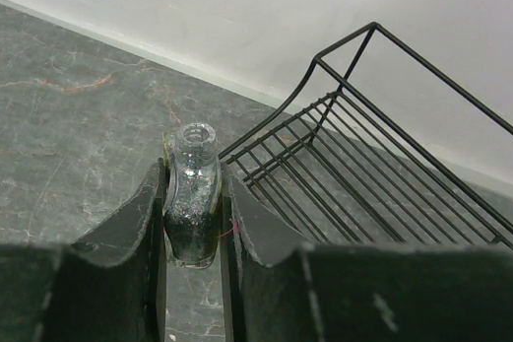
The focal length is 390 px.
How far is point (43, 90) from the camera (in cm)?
61.3
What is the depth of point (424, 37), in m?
0.449
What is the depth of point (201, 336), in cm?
43.3
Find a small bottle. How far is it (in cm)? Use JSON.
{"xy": [190, 210], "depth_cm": 11.0}
